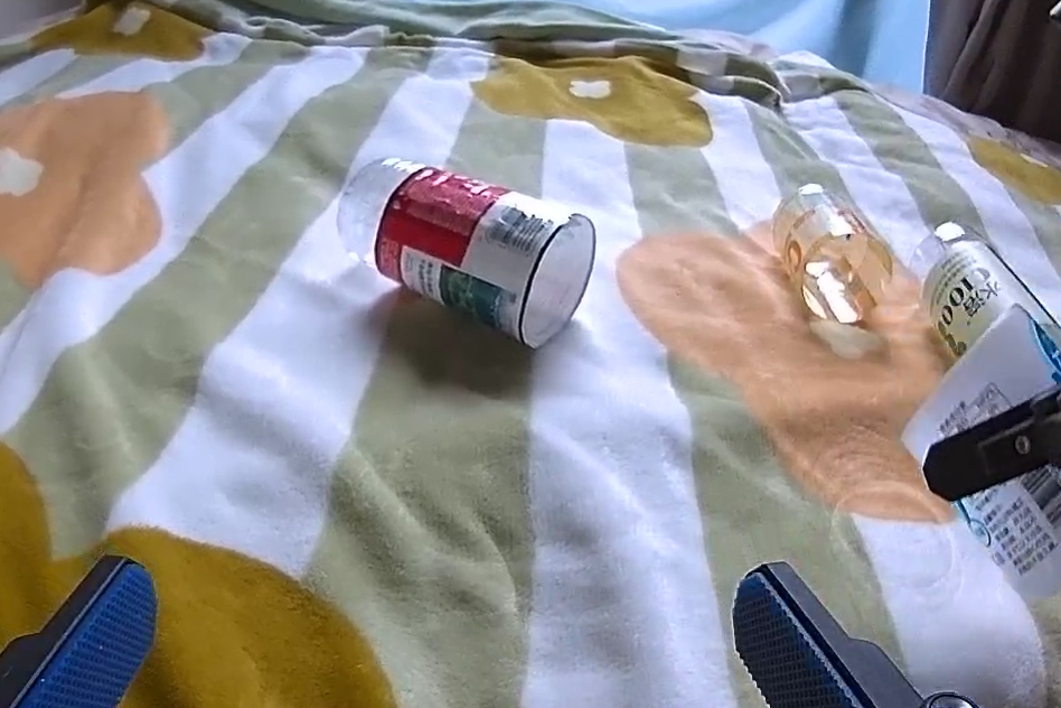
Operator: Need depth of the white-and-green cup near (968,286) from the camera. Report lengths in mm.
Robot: 304mm
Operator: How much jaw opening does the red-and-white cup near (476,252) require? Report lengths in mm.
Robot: 63mm
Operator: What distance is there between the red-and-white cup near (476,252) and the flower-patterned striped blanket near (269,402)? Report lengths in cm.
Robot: 11.3cm
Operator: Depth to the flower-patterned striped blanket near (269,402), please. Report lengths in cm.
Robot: 27.3cm
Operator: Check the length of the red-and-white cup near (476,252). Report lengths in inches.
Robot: 5.4in
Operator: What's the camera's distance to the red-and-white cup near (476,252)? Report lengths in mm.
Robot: 308mm
